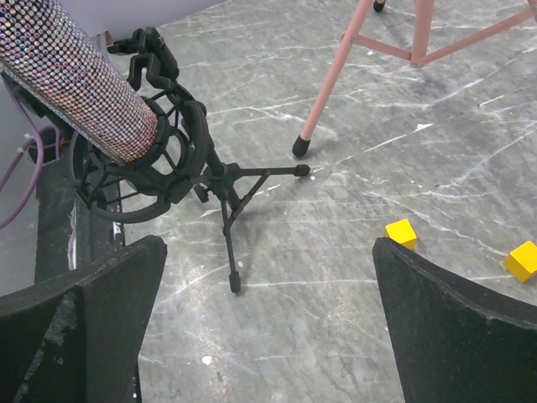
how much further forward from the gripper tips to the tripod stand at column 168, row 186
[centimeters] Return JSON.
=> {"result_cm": 6.9}
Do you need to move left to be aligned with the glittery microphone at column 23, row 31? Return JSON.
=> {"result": true}
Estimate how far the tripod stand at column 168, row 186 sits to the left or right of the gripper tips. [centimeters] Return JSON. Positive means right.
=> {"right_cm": -6.4}
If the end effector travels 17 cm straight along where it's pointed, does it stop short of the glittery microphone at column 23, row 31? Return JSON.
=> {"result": false}
